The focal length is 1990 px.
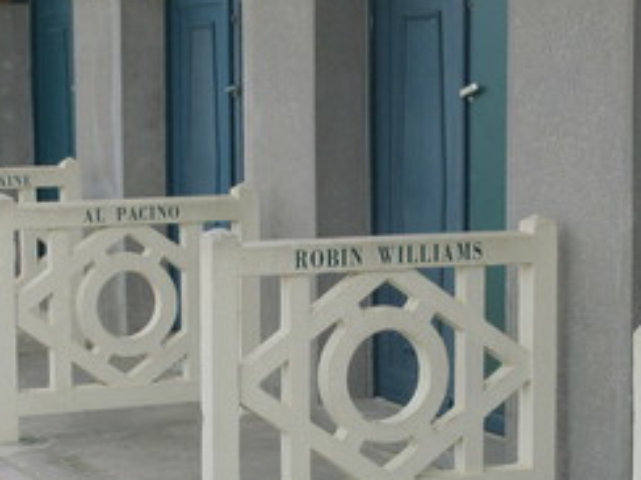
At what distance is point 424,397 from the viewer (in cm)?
578

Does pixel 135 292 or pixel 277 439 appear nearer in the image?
pixel 277 439

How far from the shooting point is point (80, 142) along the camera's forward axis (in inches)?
401

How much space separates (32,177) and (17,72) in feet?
8.42

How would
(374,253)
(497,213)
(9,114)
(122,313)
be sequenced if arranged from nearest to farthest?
(374,253), (497,213), (122,313), (9,114)

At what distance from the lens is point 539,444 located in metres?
6.00

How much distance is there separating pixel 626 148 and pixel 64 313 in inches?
95.9

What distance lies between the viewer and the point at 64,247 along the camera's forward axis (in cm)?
734

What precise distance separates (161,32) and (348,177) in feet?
7.23

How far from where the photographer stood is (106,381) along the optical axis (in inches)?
294

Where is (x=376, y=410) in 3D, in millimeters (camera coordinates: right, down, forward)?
(221, 668, 7781)

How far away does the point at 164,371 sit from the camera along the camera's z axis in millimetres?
7657

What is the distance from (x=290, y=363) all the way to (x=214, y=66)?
3.84 metres

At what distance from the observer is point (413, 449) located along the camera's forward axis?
580cm

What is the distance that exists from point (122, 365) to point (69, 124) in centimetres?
249

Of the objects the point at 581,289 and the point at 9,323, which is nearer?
the point at 581,289

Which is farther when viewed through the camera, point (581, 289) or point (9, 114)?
point (9, 114)

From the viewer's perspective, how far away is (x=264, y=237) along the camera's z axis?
810cm

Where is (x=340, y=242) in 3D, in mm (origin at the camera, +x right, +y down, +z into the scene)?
(56, 8, 5669)

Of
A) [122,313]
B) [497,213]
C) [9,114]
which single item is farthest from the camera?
[9,114]

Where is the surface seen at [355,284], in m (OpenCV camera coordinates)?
(0.10, 0.13, 5.66)

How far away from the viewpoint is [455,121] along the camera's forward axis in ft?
24.0

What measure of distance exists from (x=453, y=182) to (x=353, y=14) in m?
0.91
